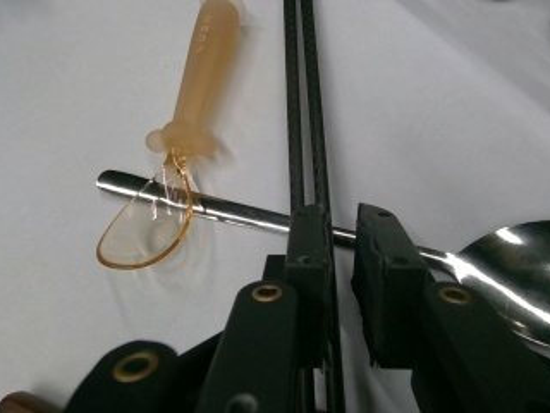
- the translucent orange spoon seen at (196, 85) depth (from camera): 6 in.
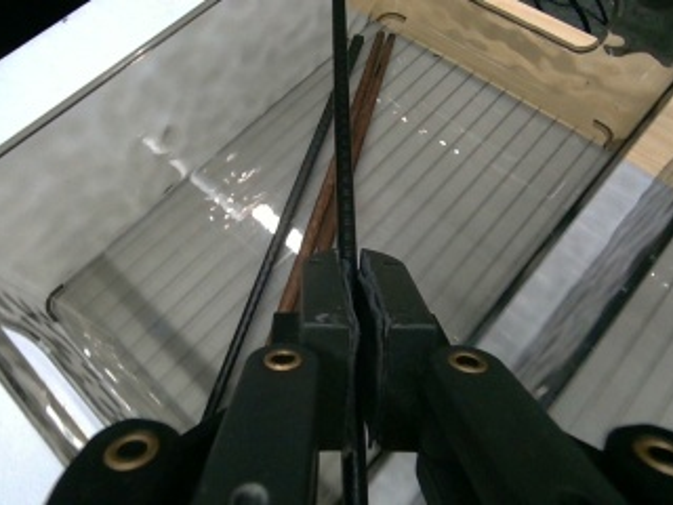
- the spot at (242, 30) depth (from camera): 8 in.
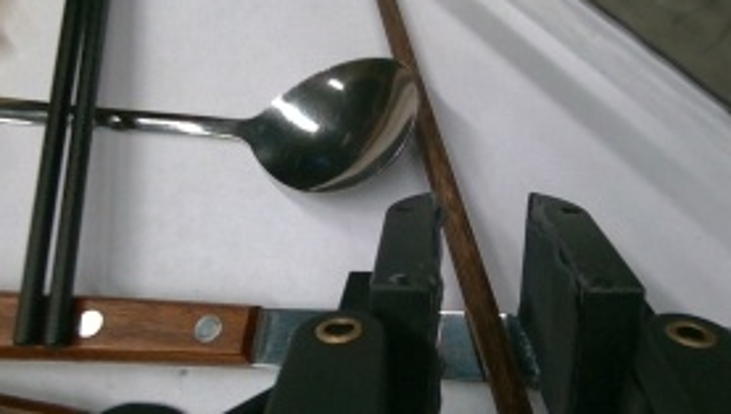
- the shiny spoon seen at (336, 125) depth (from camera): 5 in.
